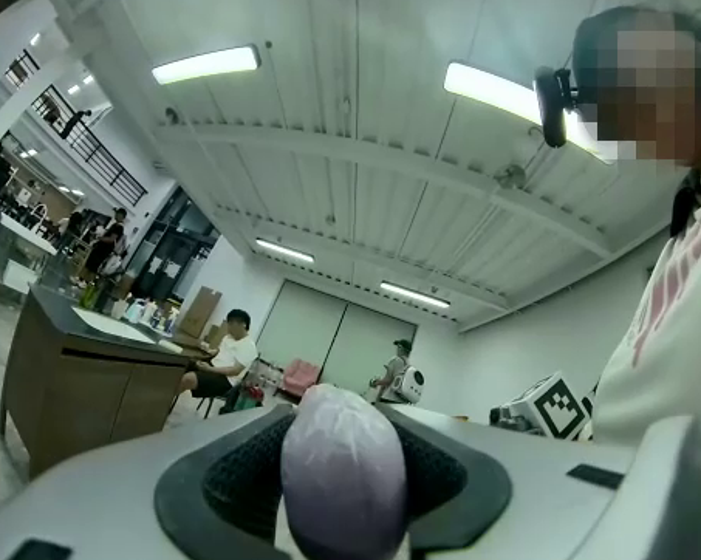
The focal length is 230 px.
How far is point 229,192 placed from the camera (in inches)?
127.03

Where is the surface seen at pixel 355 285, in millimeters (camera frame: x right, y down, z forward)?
(111, 127, 5454)

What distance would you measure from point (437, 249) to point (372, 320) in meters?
2.865

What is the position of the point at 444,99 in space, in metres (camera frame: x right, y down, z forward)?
(0.690, -1.281, 1.382)

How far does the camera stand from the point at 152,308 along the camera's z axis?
5.454 ft

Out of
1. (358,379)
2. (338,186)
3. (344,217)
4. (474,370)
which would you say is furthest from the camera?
(358,379)

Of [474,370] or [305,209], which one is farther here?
[474,370]

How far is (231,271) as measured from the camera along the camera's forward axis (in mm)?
5648

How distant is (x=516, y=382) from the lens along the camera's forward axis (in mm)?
2824

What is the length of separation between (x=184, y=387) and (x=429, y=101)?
2.846m

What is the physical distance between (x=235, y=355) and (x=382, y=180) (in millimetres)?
2277

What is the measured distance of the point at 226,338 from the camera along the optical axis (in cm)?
213.2

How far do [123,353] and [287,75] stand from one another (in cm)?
221.5

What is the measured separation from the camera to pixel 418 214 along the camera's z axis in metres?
2.602

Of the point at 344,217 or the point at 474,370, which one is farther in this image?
the point at 474,370

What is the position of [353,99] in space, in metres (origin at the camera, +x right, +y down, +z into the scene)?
(0.048, -1.452, 1.617)

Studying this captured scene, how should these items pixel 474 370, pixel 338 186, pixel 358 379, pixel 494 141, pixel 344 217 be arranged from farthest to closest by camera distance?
pixel 358 379
pixel 474 370
pixel 344 217
pixel 338 186
pixel 494 141

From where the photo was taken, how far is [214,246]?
231.46 inches

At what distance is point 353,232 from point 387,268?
0.774m

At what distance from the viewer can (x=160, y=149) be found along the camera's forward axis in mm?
2457

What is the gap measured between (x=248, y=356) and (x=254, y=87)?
2.533m

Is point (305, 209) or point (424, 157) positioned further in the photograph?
point (305, 209)

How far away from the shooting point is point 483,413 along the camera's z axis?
3179 millimetres
